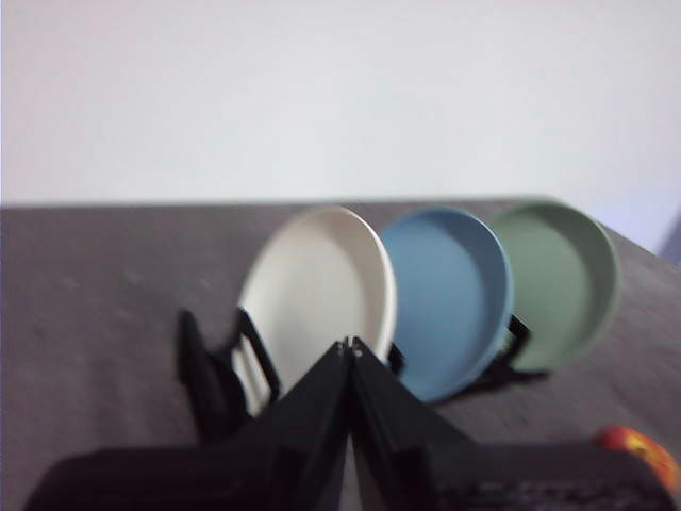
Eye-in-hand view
gripper advance to level with the blue plate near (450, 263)	33.9 cm
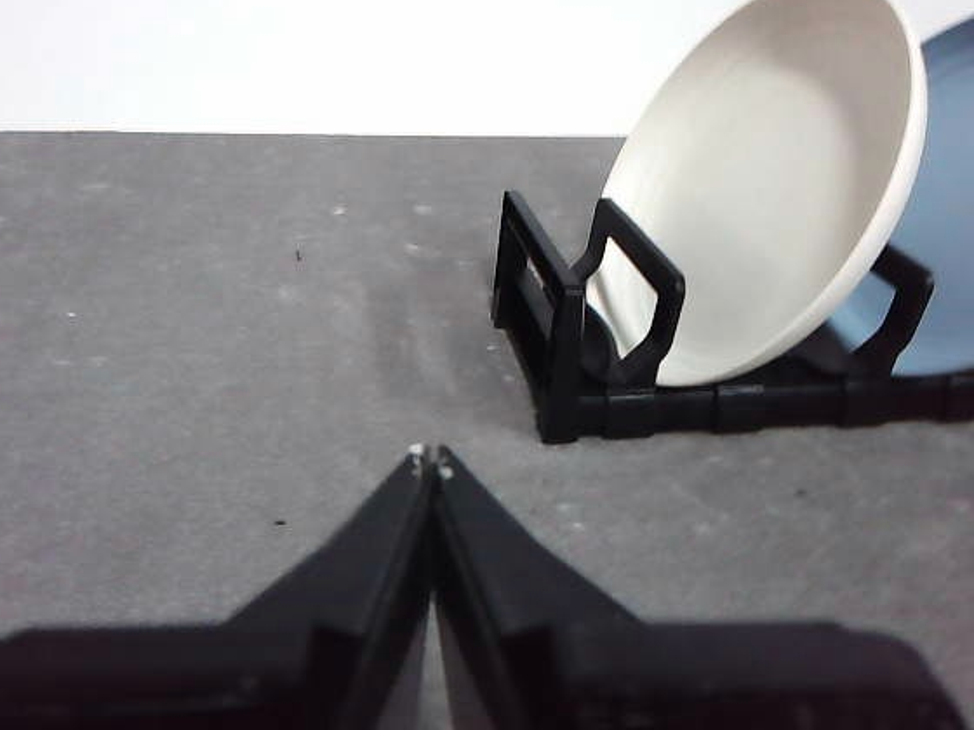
gripper advance to level with the blue plate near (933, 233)	28.8 cm
